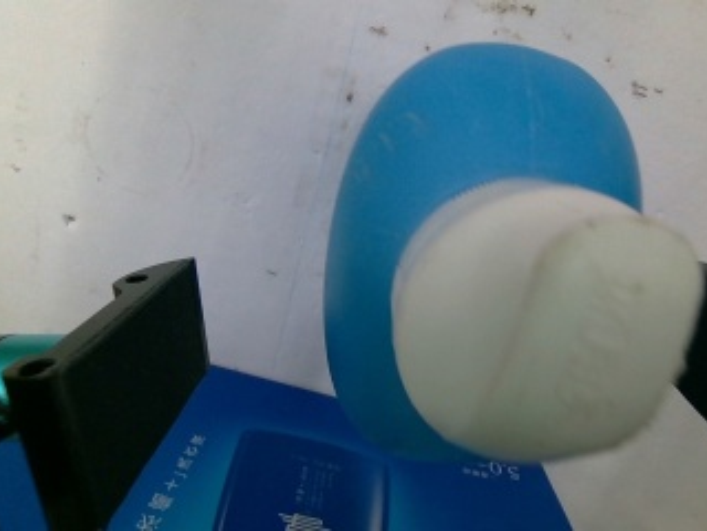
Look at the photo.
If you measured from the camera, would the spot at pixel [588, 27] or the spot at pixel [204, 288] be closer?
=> The spot at pixel [588, 27]
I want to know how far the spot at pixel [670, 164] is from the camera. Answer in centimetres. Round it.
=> 23cm
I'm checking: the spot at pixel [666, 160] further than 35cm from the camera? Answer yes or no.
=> No
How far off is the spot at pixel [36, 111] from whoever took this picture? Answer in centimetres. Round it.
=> 23cm
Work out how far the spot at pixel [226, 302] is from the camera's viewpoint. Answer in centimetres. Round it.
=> 26cm
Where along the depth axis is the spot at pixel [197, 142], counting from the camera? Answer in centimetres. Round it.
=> 23cm
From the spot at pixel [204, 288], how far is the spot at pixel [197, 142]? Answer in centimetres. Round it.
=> 7cm
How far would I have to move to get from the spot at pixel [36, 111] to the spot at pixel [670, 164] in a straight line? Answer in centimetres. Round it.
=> 31cm
